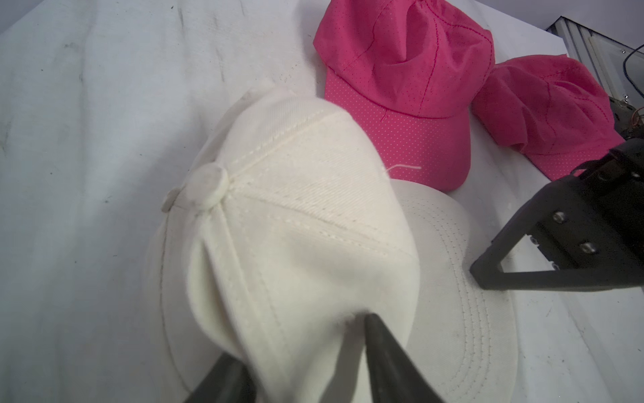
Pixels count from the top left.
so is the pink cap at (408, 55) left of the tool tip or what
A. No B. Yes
A.
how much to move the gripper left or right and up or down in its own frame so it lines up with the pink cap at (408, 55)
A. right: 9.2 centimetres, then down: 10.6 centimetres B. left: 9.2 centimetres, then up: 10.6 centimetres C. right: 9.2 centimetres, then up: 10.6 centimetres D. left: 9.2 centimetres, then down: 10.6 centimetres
C.
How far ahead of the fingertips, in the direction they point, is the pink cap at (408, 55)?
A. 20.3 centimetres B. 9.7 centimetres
A.
